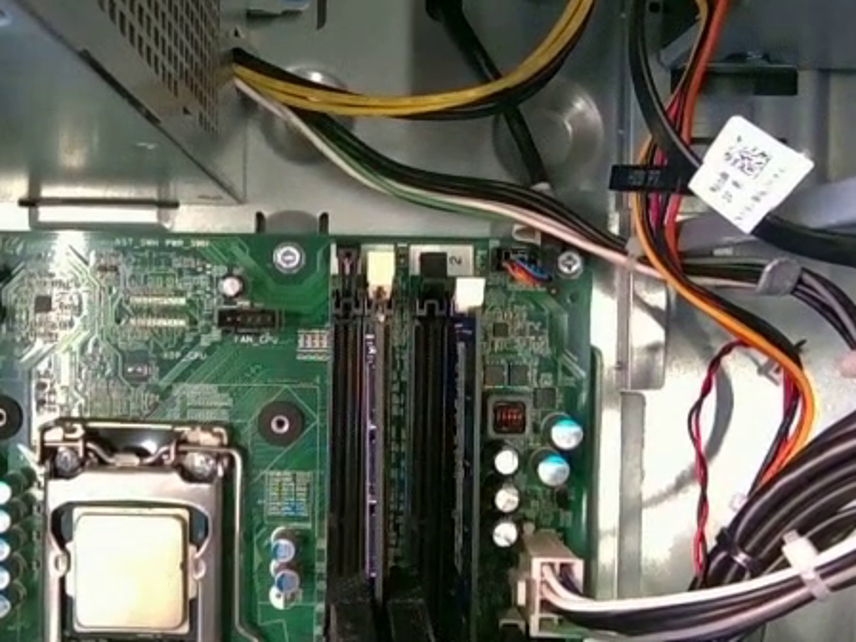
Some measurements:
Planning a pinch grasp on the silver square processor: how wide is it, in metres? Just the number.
0.03

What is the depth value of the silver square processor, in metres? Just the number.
0.19

